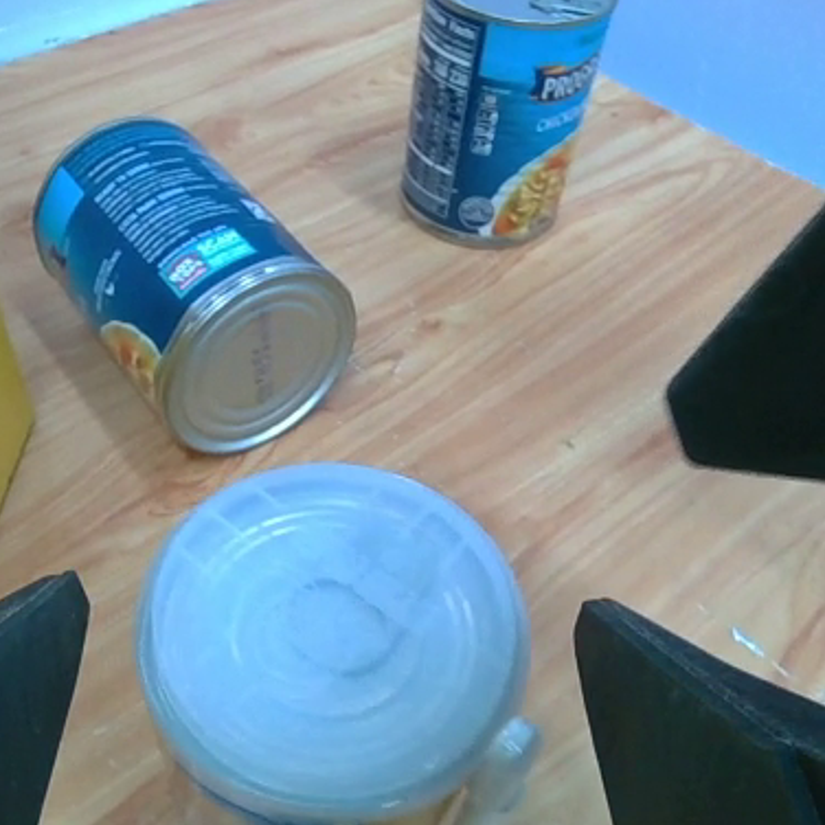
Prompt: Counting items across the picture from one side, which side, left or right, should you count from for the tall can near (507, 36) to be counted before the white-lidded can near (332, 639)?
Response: right

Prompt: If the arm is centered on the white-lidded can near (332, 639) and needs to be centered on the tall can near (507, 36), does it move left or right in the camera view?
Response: right

